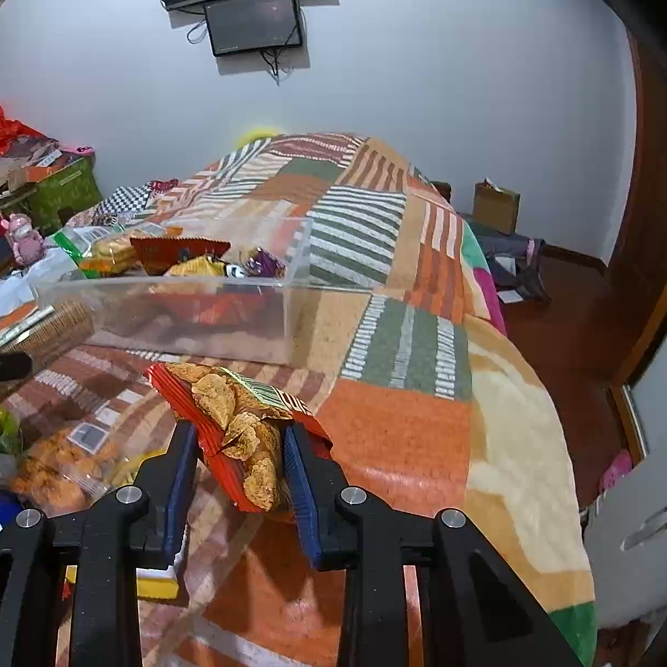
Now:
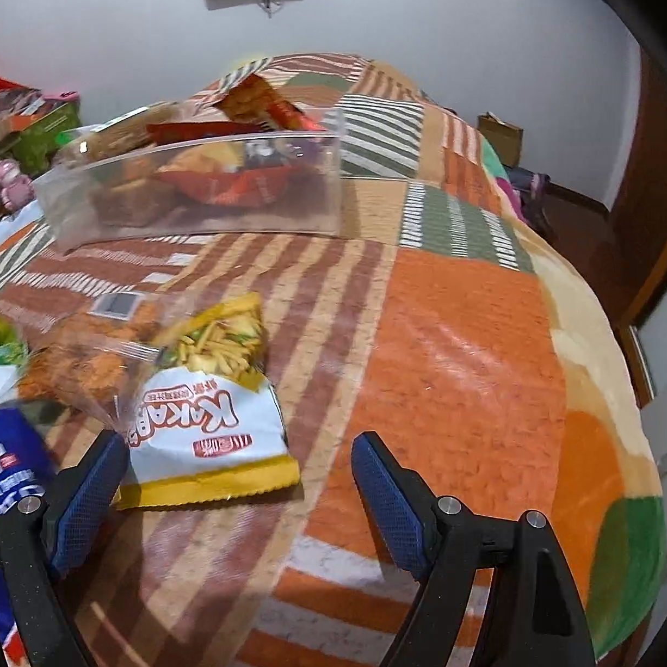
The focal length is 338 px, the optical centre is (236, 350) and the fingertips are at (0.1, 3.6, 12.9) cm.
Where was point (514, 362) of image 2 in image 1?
[418, 498]
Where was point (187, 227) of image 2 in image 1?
[161, 344]
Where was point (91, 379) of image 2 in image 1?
[56, 498]
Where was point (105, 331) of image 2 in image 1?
[74, 459]
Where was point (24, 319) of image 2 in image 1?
[21, 407]
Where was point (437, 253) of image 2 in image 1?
[373, 384]
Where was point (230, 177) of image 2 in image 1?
[211, 298]
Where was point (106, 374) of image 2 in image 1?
[66, 496]
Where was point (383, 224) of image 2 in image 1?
[331, 351]
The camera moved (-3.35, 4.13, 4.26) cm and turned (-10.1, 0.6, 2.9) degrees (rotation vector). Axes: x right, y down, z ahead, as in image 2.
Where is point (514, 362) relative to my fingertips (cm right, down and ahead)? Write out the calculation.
In image 1: (418, 498)
Lens distortion: too large to triangulate
Depth ~ 11.9 cm
Right of the camera ~ 13.2 cm
Down from the camera ~ 0.6 cm
From the fingertips = (right, down, depth) - fingertips = (13.2, 0.6, 11.9) - (0.1, 3.6, 12.9) = (13.1, -3.0, -1.0) cm
Would closing now pinch that exact spot? no
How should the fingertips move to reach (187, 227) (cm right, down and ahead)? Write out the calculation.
In image 1: (161, 344)
Lens distortion: too large to triangulate
Depth ~ 23.8 cm
Right of the camera ~ -3.6 cm
Down from the camera ~ -9.2 cm
From the fingertips = (right, down, depth) - fingertips = (-3.6, -9.2, 23.8) - (0.1, 3.6, 12.9) = (-3.7, -12.8, 10.9) cm
Would closing now pinch that exact spot? no
